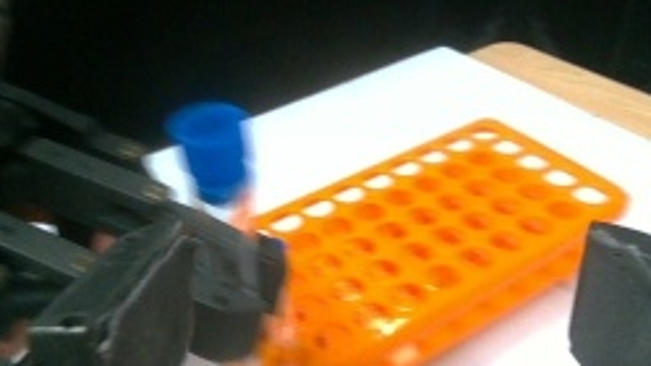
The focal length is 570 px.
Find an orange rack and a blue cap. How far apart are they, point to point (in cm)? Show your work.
Orange rack: pixel (440, 236), depth ≈ 32.5 cm
Blue cap: pixel (205, 124), depth ≈ 12.4 cm
Offset across the image ≈ 9.6 cm
Depth offset = 32.5 − 12.4 = 20.1 cm
Distance = √(offset across the image² + depth offset²) = √(9.6² + 20.1²) = 22.3 cm
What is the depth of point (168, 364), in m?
0.08
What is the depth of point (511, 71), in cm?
60.1
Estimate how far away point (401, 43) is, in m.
1.46
